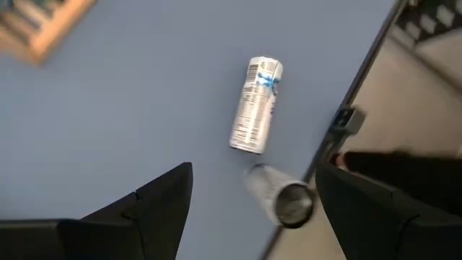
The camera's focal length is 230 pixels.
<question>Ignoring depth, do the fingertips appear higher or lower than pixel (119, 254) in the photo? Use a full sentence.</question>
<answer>In the photo, the fingertips appear higher than pixel (119, 254).</answer>
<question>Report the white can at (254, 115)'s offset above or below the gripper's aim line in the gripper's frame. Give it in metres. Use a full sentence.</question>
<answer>The gripper's vertical error to the white can at (254, 115), expressed in its own frame, is 0.041 m down.</answer>
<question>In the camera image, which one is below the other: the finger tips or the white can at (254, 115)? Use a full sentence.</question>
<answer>In the camera image, the finger tips are below the white can at (254, 115).</answer>
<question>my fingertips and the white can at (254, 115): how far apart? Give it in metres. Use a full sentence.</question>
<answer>Right now, the white can at (254, 115) is 0.251 m from the gripper tips.</answer>
